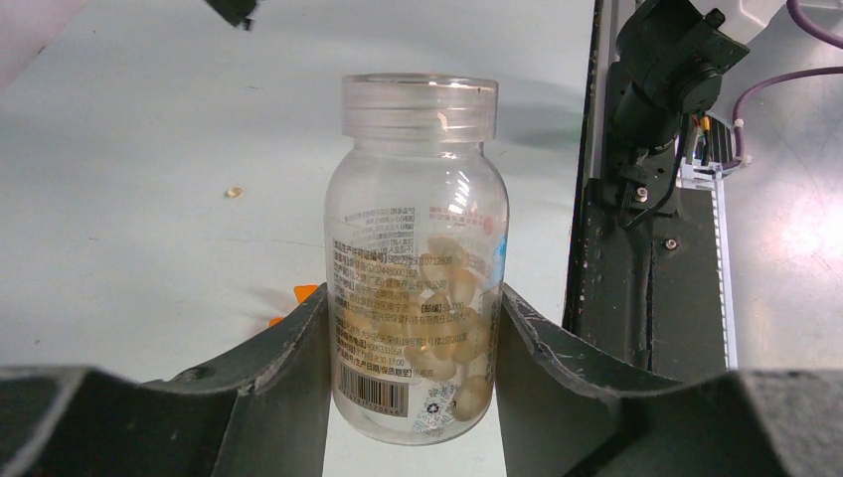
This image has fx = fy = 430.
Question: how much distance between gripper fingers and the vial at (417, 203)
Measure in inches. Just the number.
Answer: 2.3

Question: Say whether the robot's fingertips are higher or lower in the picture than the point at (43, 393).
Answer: higher

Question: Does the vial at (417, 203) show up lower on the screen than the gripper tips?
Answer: no

